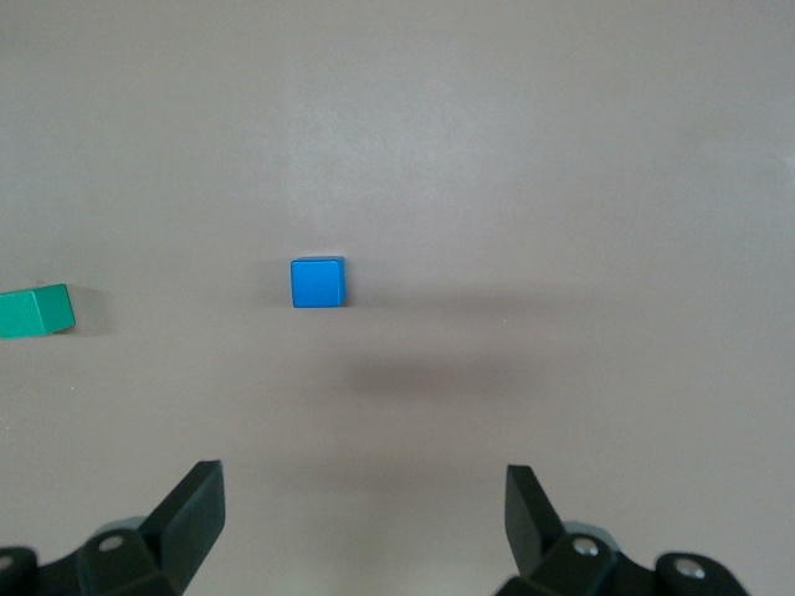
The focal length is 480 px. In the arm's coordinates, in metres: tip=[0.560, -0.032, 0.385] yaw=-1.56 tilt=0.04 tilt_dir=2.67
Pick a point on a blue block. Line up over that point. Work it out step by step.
Blue block: pixel (316, 276)
Where the gripper would land: (393, 302)
Gap right in the image ≈ -0.078 m
Gap up in the image ≈ 0.035 m
Image right, in the arm's axes = (cos(yaw), sin(yaw)) = (cos(-1.56), sin(-1.56)) = (0.011, -1.000)
Image up, in the arm's axes = (-sin(yaw), cos(yaw)) = (1.000, 0.011)
Move = gap right · image right + gap up · image up = -0.078 · (0.011, -1.000) + 0.035 · (1.000, 0.011) = (0.034, 0.078) m
Target = tip + move = (0.560, -0.032) + (0.034, 0.078) = (0.594, 0.046) m
Distance to move = √(0.034² + 0.078²) = 0.085 m
Lined up to begin with (within 0.02 m)? 0.085 ≥ 0.02, so no
